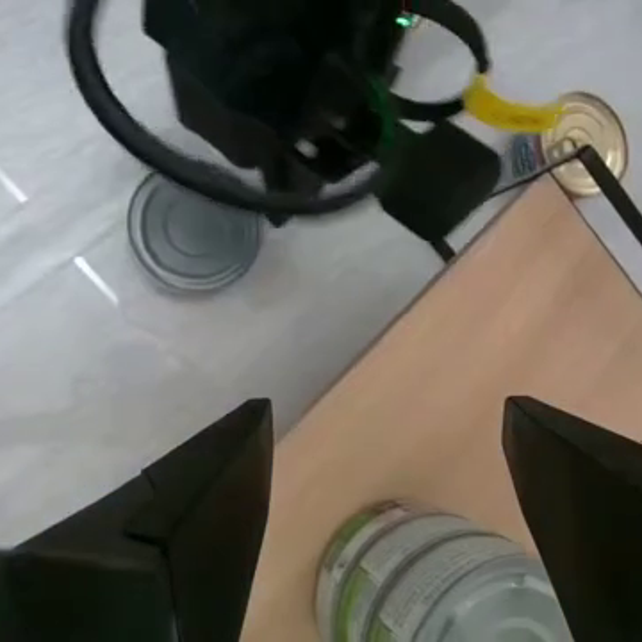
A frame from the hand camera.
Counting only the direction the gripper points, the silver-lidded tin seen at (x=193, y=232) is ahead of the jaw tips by 27.1 cm.
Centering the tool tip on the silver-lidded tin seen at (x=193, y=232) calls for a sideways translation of 9.9 cm to the left.
